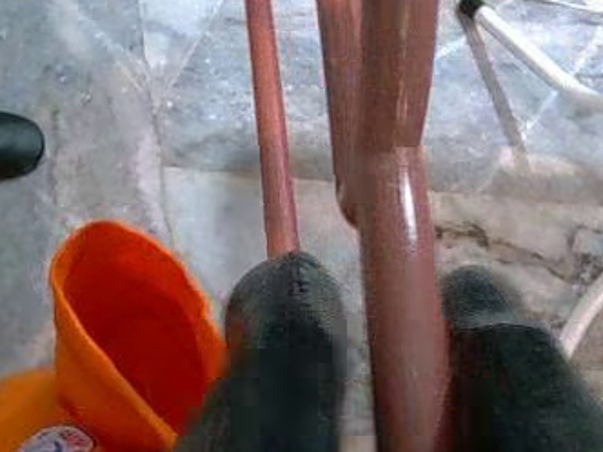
How far off is the point at x=227, y=202 from whoever took this picture (centimetres)? A rough figure will do. Answer: 81 cm
Distance of the point at x=204, y=40 from the lens (centimetres)? A rough figure will do. Answer: 85 cm
Which is nearer to the camera, would you say: the point at x=168, y=97 or the point at x=549, y=247? Answer: the point at x=168, y=97
Depth to the point at x=507, y=371, please. I need it in centimetres. A rough figure will do. Answer: 7 cm
depth check: the point at x=166, y=169 beyond the point at x=527, y=82? (yes/no) Answer: no
